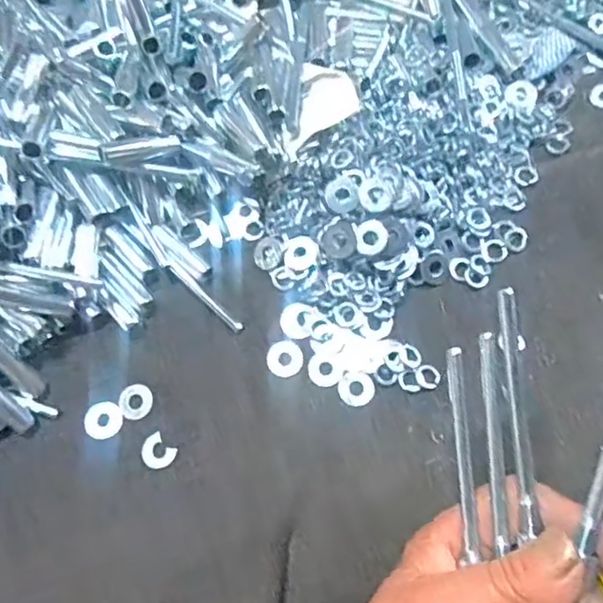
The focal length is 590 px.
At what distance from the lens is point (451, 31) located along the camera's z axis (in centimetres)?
37.5

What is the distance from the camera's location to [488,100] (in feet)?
1.160

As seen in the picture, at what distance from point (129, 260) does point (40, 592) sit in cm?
17.1

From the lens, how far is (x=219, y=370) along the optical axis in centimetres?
32.0

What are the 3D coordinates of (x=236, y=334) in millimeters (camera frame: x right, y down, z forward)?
(-36, 18, 327)

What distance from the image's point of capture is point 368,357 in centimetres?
31.6

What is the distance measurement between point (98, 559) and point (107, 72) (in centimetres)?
26.3

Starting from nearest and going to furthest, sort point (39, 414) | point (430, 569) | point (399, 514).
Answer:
point (430, 569) < point (399, 514) < point (39, 414)

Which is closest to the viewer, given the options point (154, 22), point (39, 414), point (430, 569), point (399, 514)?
point (430, 569)

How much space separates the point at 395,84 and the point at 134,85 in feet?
0.505

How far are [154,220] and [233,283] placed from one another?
58 mm

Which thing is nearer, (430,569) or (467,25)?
(430,569)

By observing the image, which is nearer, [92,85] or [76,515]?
[76,515]

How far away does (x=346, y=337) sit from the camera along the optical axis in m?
0.320

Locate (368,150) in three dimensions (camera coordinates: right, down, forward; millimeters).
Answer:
(37, -84, 328)

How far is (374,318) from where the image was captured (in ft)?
1.056

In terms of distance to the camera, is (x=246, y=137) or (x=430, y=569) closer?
(x=430, y=569)

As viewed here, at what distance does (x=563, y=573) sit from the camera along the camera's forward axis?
0.196m

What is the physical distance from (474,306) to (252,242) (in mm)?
129

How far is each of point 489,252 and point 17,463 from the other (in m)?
0.279

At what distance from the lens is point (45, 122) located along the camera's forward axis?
0.337 metres

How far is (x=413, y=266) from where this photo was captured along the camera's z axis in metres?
0.324

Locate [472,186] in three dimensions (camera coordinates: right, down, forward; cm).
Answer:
(9.8, -6.6, 33.8)
